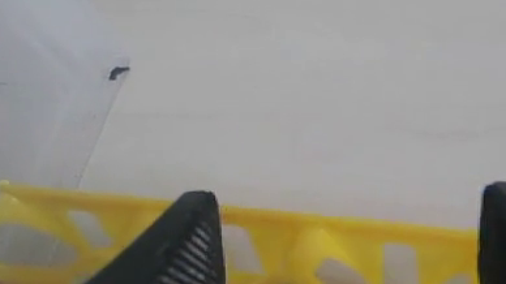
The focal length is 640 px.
the yellow tray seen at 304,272 left-right offset relative to the gripper ... 10 millimeters to the left
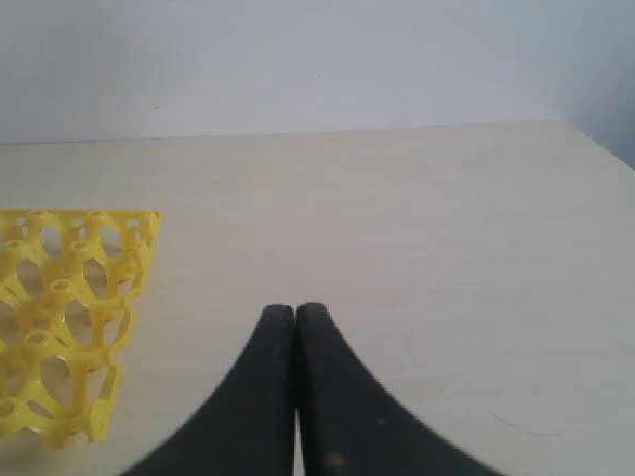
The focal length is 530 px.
the yellow tray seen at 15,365 left-right offset relative to the gripper ... 166 millimeters to the left
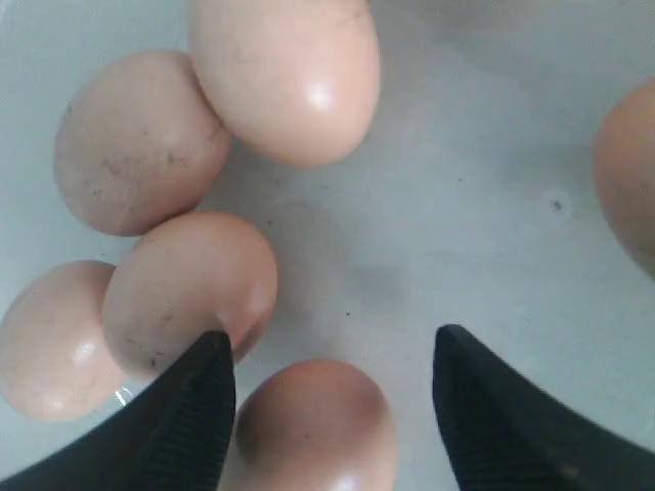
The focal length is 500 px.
the brown egg seen at 59,372 left-right offset relative to the gripper ... 78 millimeters to the left
